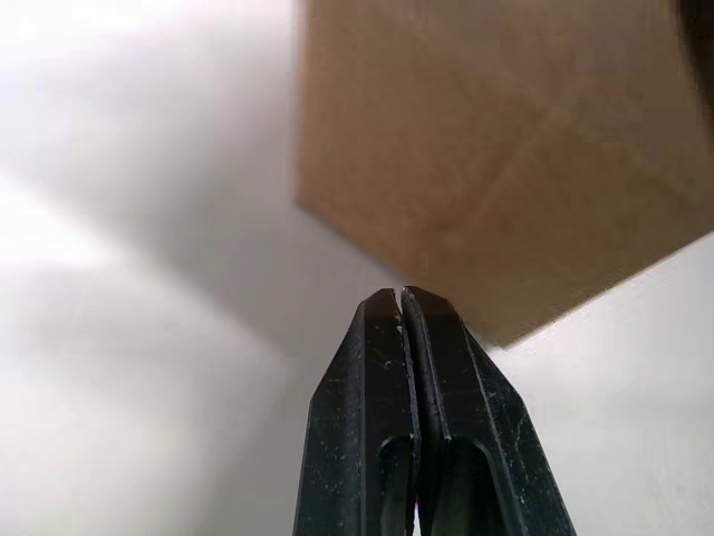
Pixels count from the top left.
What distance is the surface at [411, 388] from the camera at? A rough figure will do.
roughly 6 centimeters
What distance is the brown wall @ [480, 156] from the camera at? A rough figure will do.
roughly 7 centimeters
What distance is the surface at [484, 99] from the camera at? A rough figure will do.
roughly 6 centimeters
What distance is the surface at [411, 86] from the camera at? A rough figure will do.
roughly 6 centimeters
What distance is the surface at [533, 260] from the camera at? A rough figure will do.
roughly 8 centimeters
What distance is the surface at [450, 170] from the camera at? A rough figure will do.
roughly 7 centimeters
